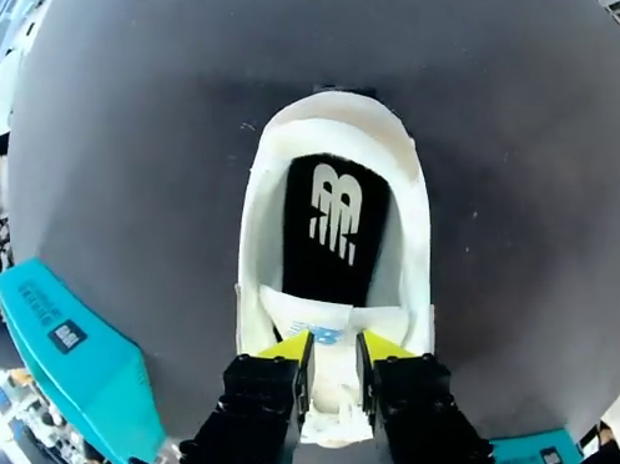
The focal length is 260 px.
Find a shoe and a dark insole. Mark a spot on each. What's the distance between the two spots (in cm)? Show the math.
Shoe: pixel (334, 230), depth ≈ 15.5 cm
Dark insole: pixel (337, 200), depth ≈ 15.2 cm
Offset across the image ≈ 1.7 cm
Depth offset = 15.5 − 15.2 = 0.3 cm
Straight-line distance = √(offset across the image² + depth offset²) = √(1.7² + 0.3²) = 1.7 cm
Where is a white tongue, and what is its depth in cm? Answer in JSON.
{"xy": [334, 317], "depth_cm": 10.8}
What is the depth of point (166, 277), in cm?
22.5
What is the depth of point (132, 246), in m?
0.221
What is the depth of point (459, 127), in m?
0.172
